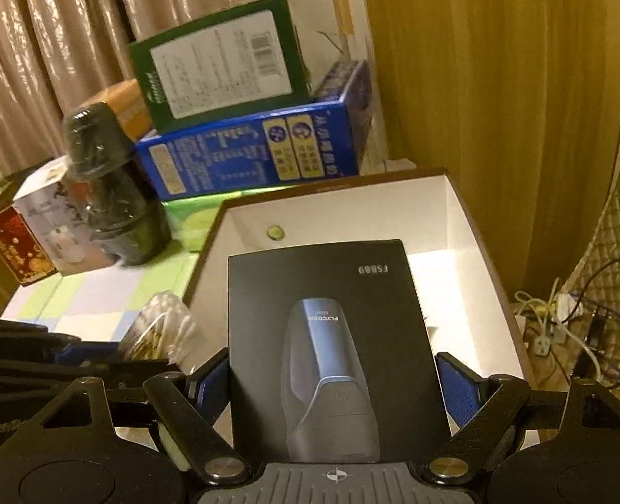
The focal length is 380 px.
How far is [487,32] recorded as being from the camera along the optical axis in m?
0.491

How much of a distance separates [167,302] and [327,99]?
291 millimetres

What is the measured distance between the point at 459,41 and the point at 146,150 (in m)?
0.492

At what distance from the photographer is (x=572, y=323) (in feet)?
2.054

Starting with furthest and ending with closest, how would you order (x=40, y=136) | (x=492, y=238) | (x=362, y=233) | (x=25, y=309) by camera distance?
(x=40, y=136), (x=492, y=238), (x=25, y=309), (x=362, y=233)

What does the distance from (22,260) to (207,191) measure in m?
0.445

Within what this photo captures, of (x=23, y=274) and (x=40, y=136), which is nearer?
(x=23, y=274)

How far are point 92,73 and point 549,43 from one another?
158.5 centimetres

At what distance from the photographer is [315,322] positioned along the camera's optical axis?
0.429 ft

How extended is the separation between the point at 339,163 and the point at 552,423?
374 mm

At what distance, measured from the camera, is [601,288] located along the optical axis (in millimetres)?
608

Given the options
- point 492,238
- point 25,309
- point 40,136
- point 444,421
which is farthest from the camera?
point 40,136

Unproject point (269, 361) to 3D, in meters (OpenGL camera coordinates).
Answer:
(-0.014, -0.037, -0.126)

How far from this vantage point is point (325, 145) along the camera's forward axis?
1.335 ft

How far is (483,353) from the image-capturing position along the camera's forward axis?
0.992ft

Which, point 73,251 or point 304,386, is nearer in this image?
point 304,386

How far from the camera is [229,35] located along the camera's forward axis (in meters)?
0.348

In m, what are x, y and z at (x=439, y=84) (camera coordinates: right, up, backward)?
(0.206, 0.275, -0.556)

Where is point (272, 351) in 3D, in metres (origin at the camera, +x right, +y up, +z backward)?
(-0.013, -0.034, -0.128)

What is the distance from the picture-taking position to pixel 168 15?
1.216 metres

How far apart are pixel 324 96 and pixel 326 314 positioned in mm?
332

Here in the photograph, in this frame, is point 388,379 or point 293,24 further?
point 293,24

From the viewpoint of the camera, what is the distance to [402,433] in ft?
0.358
